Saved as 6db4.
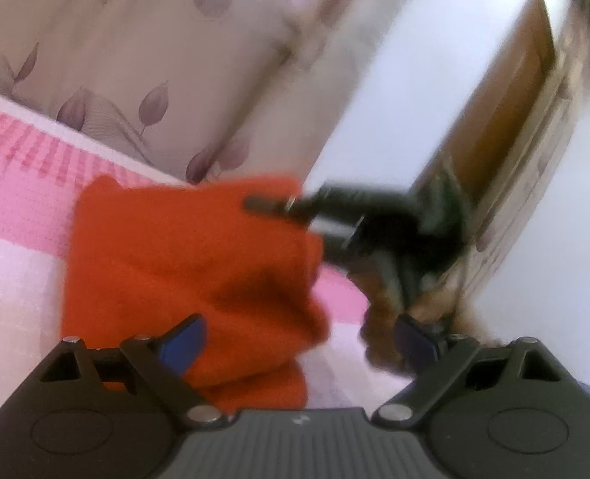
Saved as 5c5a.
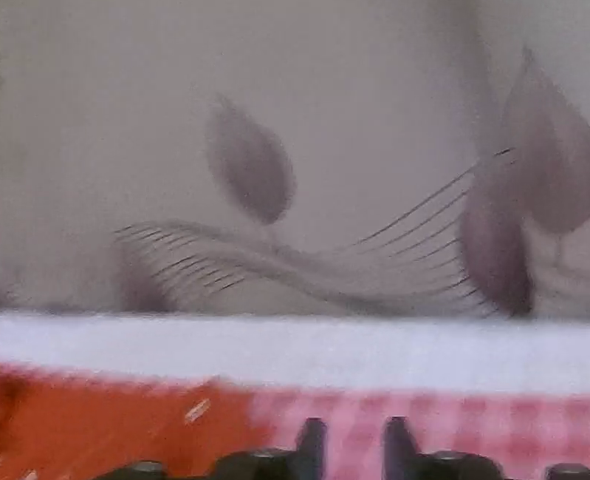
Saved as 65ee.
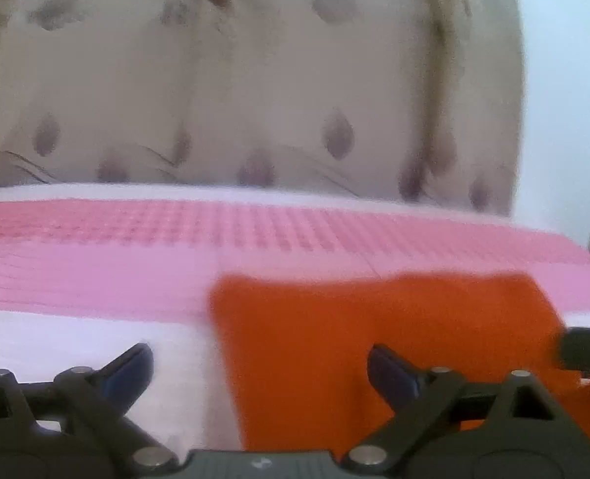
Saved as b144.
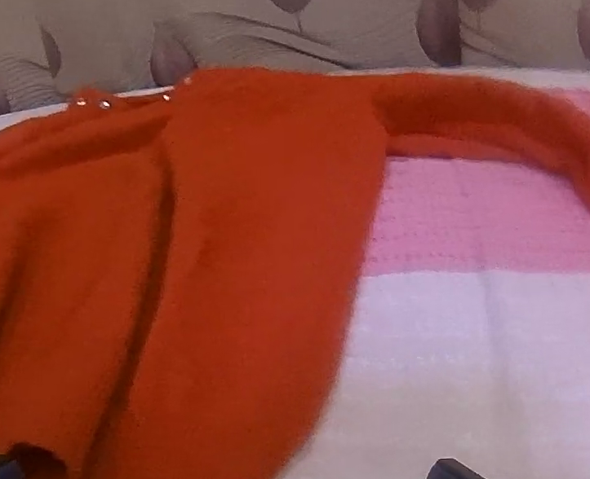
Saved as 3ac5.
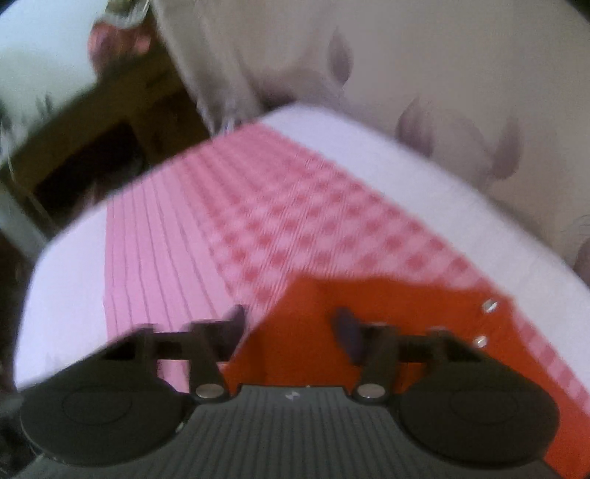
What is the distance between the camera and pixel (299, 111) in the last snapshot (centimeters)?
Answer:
40.8
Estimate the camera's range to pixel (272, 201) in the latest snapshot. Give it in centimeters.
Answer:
30.3
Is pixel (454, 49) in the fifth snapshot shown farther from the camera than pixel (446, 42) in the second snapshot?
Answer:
no
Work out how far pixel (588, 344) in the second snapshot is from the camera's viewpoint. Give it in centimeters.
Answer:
24.3
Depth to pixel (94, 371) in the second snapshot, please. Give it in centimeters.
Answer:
38.7
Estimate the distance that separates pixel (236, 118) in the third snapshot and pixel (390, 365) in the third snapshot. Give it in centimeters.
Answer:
52.5
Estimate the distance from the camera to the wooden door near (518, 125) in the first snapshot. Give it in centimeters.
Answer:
116.4
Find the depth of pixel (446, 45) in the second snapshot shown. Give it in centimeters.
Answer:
23.3
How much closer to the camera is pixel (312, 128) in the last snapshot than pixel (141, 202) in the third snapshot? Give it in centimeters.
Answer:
13.7
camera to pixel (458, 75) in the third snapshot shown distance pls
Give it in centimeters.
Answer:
53.2
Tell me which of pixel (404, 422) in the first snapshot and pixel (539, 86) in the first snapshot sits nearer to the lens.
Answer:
pixel (404, 422) in the first snapshot
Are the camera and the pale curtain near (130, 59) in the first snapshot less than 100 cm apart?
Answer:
yes
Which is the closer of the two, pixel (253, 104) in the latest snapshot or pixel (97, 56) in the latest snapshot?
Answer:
pixel (253, 104) in the latest snapshot
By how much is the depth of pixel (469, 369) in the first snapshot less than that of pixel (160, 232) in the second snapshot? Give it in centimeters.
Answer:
29.5
